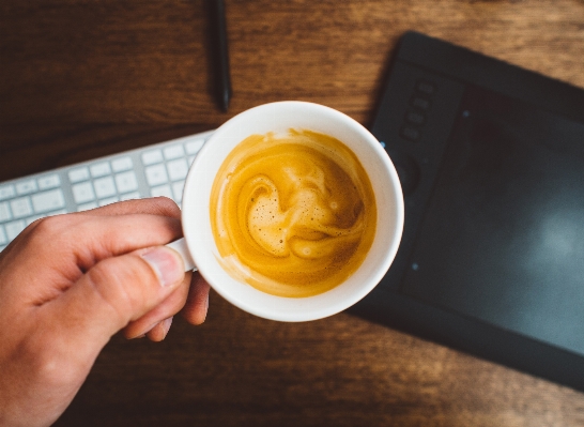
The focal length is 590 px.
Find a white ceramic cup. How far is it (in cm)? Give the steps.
Location: (277, 124)
Opposite edges: (170, 244), (401, 193)
Size in the image = sqrt((401 - 170)**2 + (244 - 193)**2) = 237 px
Physical size ~ 8.7 cm
Distance = focal length * physical size / size in the image = 590 * 8.7 / 237 = 21.7 cm
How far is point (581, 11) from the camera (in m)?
0.29
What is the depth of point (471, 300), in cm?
27.7
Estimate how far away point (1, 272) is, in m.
0.22
